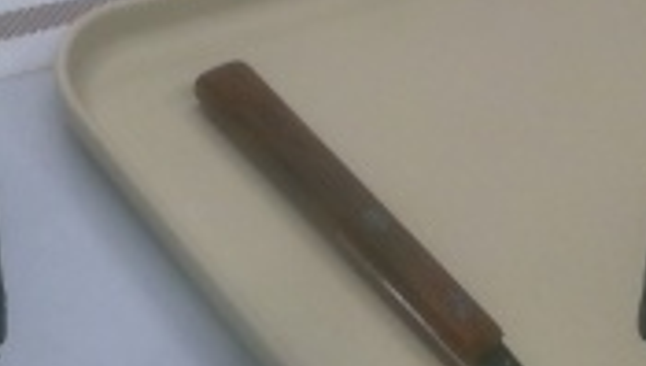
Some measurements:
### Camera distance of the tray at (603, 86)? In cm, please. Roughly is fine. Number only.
29

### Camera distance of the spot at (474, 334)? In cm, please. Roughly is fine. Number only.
18

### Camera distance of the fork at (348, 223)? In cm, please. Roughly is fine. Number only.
19

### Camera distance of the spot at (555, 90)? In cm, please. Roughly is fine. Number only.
27

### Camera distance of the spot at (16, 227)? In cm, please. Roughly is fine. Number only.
18

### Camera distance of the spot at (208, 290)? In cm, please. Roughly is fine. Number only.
17

